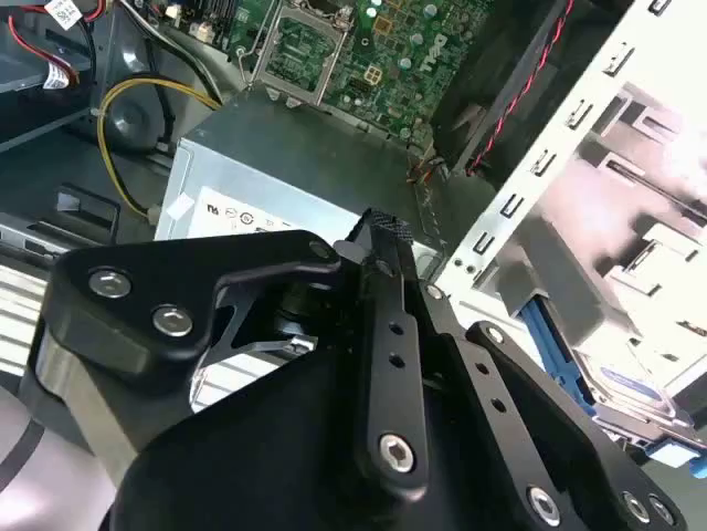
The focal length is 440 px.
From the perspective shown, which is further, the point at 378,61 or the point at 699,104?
the point at 699,104

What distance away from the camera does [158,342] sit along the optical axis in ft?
0.23

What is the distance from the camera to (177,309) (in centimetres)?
7.7

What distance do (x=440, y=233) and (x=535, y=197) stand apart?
0.187 feet

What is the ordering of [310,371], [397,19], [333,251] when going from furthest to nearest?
1. [397,19]
2. [333,251]
3. [310,371]

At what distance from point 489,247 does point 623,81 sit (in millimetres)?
84

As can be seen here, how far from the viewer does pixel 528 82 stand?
0.584ft

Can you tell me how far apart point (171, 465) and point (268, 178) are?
0.542 feet

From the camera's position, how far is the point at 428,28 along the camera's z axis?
295 mm

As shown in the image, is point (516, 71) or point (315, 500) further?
point (516, 71)

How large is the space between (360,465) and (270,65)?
11.62 inches

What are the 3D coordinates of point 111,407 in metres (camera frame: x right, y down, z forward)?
(-0.038, 0.023, 0.068)

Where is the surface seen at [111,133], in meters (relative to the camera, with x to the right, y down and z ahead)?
(-0.191, -0.102, 0.344)

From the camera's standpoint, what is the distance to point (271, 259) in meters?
0.10

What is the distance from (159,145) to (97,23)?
9.1 cm

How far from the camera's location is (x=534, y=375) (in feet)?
0.36

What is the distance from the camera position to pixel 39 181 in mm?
267

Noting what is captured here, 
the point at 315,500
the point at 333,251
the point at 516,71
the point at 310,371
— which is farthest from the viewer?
the point at 516,71

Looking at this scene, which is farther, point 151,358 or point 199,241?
point 199,241

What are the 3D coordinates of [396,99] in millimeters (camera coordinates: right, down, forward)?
(32, -119, 320)

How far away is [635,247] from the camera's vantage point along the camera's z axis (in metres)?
0.39

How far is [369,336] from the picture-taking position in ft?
0.30
